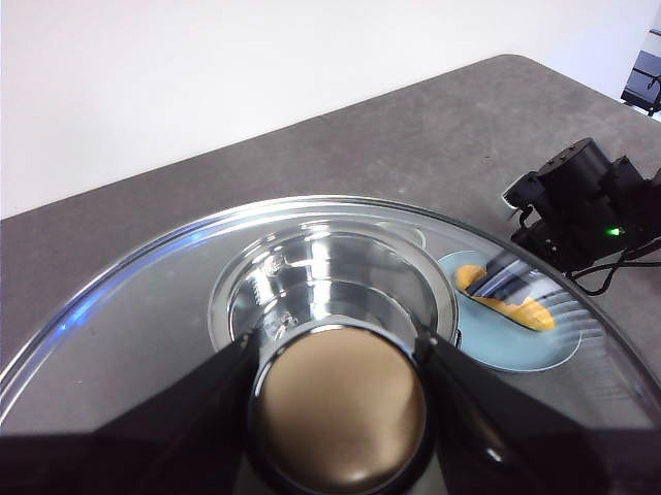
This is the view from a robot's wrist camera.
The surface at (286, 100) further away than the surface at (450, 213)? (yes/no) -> yes
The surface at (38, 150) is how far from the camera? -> about 703 mm
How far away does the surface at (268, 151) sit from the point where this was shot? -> about 862 mm
